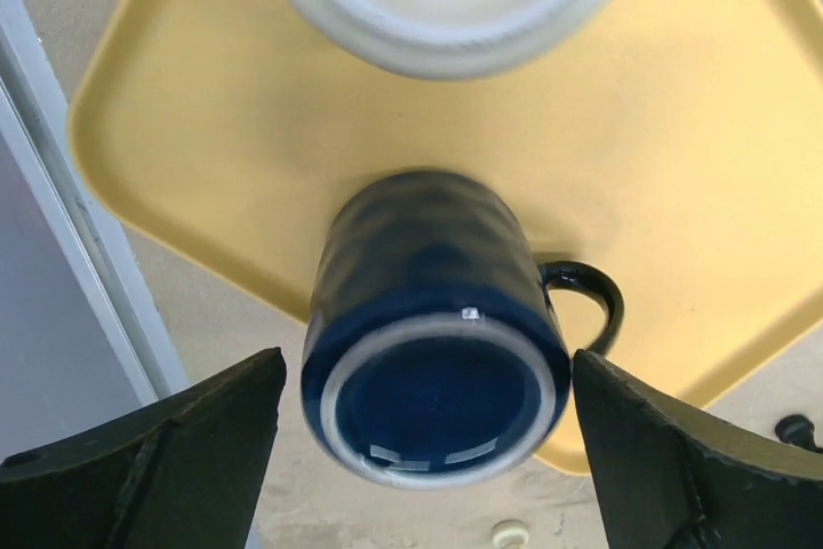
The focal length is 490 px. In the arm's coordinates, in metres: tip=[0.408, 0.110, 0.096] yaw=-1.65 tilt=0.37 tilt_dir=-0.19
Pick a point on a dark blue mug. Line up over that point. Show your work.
Dark blue mug: at (438, 365)
Going straight down, the gripper lands at: (428, 359)
Offset right in the image ≈ 0.002 m
Offset up in the image ≈ 0.008 m
Image right, in the arm's axes = (cos(yaw), sin(yaw)) = (cos(-1.65), sin(-1.65)) = (-0.079, -0.997)
Image up, in the arm's axes = (-sin(yaw), cos(yaw)) = (0.997, -0.079)
Move = offset right × image right + offset up × image up = 0.002 × (-0.079, -0.997) + 0.008 × (0.997, -0.079) = (0.008, -0.003) m
Target = tip + move = (0.408, 0.110) + (0.008, -0.003) = (0.416, 0.107) m
Length of the move = √(0.008² + (-0.003)²) = 0.009 m
Lined up before the move (within 0.02 m)? 0.009 < 0.02, so yes
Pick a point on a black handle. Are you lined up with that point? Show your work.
Black handle: at (566, 275)
Going straight down, the gripper lands at: (428, 359)
Offset right in the image ≈ 0.061 m
Offset up in the image ≈ -0.008 m (measured parallel to the ground, though from here the point appears above the landing spot)
Image right, in the arm's axes = (cos(yaw), sin(yaw)) = (cos(-1.65), sin(-1.65)) = (-0.079, -0.997)
Image up, in the arm's axes = (-sin(yaw), cos(yaw)) = (0.997, -0.079)
Move = offset right × image right + offset up × image up = 0.061 × (-0.079, -0.997) + (-0.008) × (0.997, -0.079) = (-0.013, -0.060) m
Target = tip + move = (0.408, 0.110) + (-0.013, -0.060) = (0.395, 0.050) m
Length of the move = √((-0.013)² + (-0.060)²) = 0.061 m
Lined up (within 0.02 m)? 0.061 ≥ 0.02, so no
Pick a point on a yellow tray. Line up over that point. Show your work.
Yellow tray: at (690, 151)
Going straight down, the gripper lands at: (428, 359)
Offset right in the image ≈ 0.109 m
Offset up in the image ≈ 0.045 m
Image right, in the arm's axes = (cos(yaw), sin(yaw)) = (cos(-1.65), sin(-1.65)) = (-0.079, -0.997)
Image up, in the arm's axes = (-sin(yaw), cos(yaw)) = (0.997, -0.079)
Move = offset right × image right + offset up × image up = 0.109 × (-0.079, -0.997) + 0.045 × (0.997, -0.079) = (0.036, -0.112) m
Target = tip + move = (0.408, 0.110) + (0.036, -0.112) = (0.444, -0.002) m
Length of the move = √(0.036² + (-0.112)²) = 0.118 m
Lined up before the move (within 0.02 m)? 0.118 ≥ 0.02, so no
